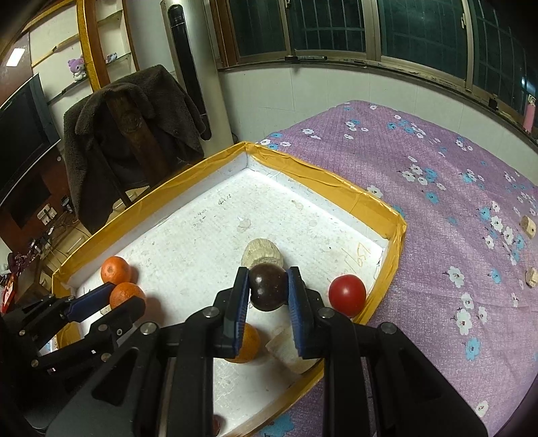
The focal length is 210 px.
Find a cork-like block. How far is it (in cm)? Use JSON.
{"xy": [261, 255], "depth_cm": 14.3}
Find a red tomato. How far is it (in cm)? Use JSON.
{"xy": [347, 295], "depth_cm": 12.7}
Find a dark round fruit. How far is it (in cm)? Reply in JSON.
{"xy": [268, 287], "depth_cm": 10.7}
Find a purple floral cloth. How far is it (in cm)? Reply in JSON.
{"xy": [437, 188], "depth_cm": 21.9}
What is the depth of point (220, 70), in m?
1.457
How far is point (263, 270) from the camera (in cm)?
11.2
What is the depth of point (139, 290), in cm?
14.2
